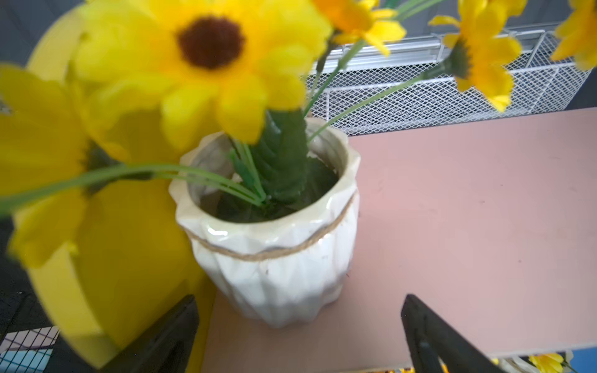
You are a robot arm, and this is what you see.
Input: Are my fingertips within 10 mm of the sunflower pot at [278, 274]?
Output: no
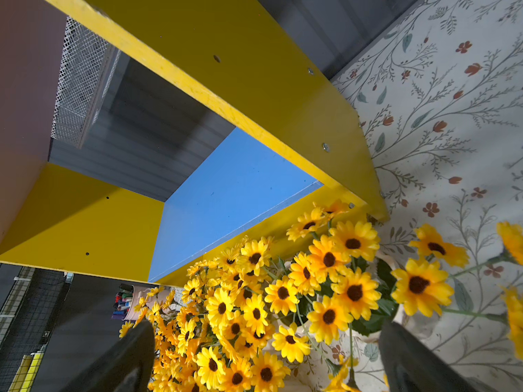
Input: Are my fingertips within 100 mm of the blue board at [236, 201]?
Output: no
